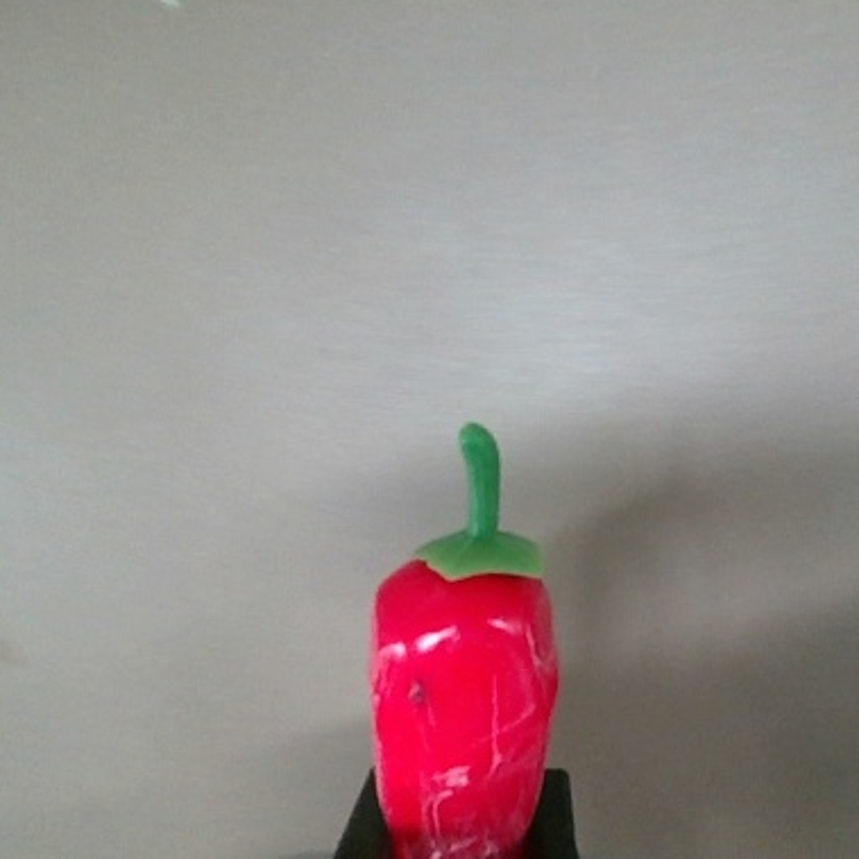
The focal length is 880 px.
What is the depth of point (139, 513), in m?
0.23
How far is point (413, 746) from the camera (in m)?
0.12
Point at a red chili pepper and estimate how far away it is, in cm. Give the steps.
Pixel: (465, 665)
Edge pixels: (375, 723), (549, 723)
Size in the image = 549 − 375 = 174 px
Actual size ≈ 2.4 cm
Distance = focal length × actual size ÷ size in the image = 880 × 2.4 ÷ 174 = 12.1 cm
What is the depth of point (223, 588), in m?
0.23
